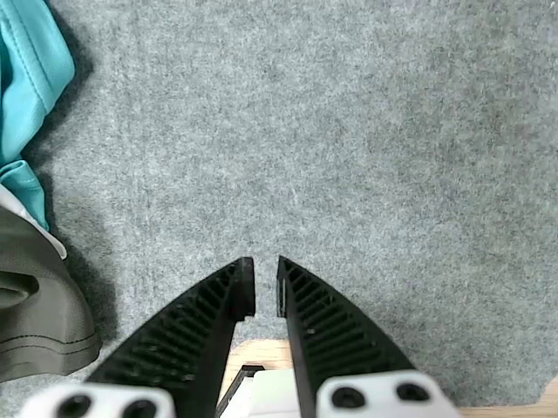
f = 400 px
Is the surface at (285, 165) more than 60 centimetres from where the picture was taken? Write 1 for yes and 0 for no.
0
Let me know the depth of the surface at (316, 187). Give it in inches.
9.6 inches
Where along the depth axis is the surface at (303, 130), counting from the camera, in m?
0.242 metres
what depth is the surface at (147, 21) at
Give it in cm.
23.9 centimetres
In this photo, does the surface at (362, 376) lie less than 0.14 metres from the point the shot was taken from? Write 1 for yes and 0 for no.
1
